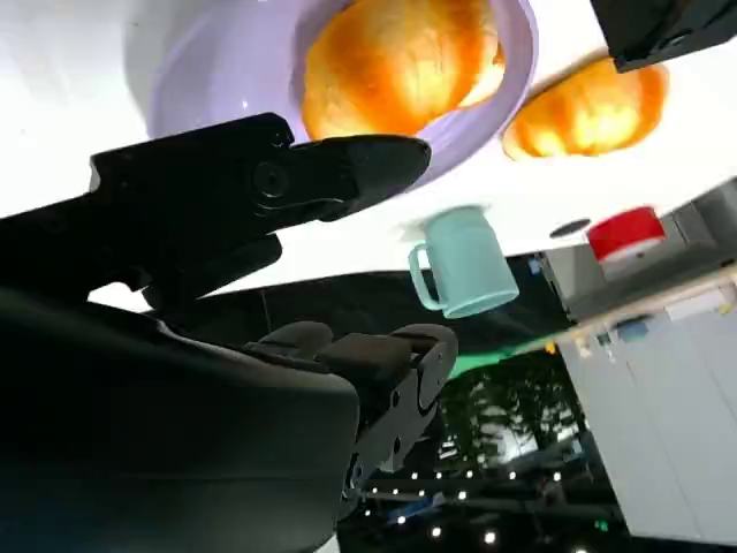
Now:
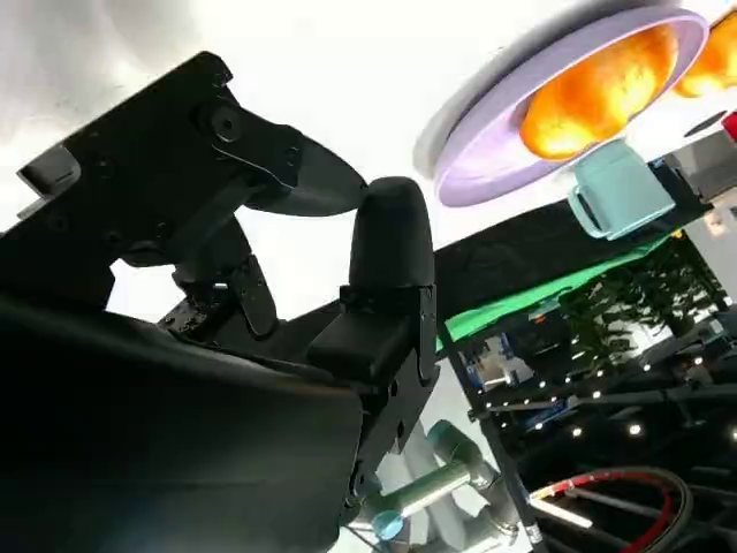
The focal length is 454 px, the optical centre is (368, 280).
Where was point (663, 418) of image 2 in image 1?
[516, 530]
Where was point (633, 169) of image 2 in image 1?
[483, 243]
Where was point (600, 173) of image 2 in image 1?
[449, 238]
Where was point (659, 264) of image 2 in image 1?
[535, 376]
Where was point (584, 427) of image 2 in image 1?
[443, 528]
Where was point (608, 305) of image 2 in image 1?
[484, 407]
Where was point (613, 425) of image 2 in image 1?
[470, 530]
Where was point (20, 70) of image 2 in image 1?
out of view
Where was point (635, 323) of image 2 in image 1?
[506, 429]
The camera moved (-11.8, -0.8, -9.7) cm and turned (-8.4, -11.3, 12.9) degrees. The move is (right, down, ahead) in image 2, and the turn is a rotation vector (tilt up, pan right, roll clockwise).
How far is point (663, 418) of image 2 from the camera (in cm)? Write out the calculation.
Same point in image 1: (516, 530)
Lens distortion: small
Corrected for the turn = (516, 530) rotated by (8.4, 11.3, -12.9) degrees = (658, 420)
Disparity in x = 658 - 663 = -5 px, too small to triangulate
Depth ≈ 428.0 cm
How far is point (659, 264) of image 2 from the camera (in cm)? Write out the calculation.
Same point in image 1: (535, 376)
Lens distortion: small
Corrected for the turn = (535, 376) rotated by (8.4, 11.3, -12.9) degrees = (654, 261)
Disparity in x = 654 - 659 = -5 px, too small to triangulate
Depth ≈ 377.2 cm
